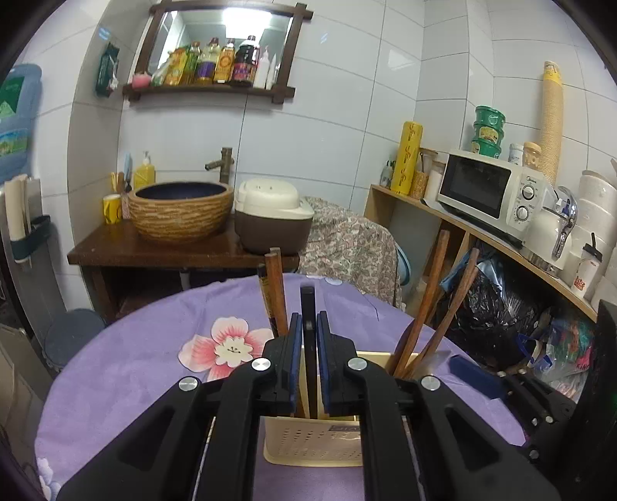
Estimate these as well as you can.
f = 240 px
[request] distance camera the spot at pixel (442, 81)
[reply] Approx. 81.9 cm
[request] distance camera the thin black utensil located at (307, 301)
[reply] Approx. 11.3 cm
[request] distance camera the rice cooker located at (270, 223)
[reply] Approx. 60.9 cm
[request] distance camera the caddy located at (308, 443)
[reply] Approx. 15.2 cm
[request] distance camera the woven basin located at (181, 207)
[reply] Approx. 57.3 cm
